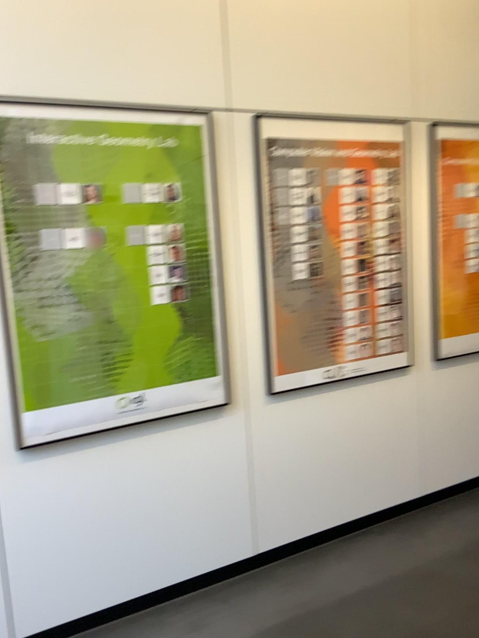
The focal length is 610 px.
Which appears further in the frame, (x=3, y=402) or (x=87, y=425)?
(x=87, y=425)

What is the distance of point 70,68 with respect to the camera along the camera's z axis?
230cm

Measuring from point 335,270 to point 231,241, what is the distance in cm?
59

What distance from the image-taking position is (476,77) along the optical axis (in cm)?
340

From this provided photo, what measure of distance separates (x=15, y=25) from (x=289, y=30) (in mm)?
1215

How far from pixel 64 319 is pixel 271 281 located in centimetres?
97

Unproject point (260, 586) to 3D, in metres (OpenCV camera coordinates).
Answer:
(0.10, 1.22, 2.76)

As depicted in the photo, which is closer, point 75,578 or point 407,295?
point 75,578

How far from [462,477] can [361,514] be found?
79cm

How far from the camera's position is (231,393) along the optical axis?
280 cm

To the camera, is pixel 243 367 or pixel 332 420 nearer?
pixel 243 367

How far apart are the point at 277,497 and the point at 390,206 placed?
5.18ft

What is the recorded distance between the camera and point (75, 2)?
229cm

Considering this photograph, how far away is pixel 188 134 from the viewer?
8.38 feet

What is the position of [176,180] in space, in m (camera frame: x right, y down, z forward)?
(-0.26, -0.58, 2.54)

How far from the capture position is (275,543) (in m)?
2.99

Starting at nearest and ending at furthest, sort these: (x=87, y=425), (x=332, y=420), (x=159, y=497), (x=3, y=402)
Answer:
(x=3, y=402) < (x=87, y=425) < (x=159, y=497) < (x=332, y=420)

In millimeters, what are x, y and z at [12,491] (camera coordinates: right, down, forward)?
(-873, 665, 2338)

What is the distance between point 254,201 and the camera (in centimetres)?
276

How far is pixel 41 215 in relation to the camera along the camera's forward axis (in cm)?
228

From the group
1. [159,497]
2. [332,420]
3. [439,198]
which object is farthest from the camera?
[439,198]

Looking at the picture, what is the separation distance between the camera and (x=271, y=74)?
2.75 m

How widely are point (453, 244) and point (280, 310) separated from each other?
3.87 feet
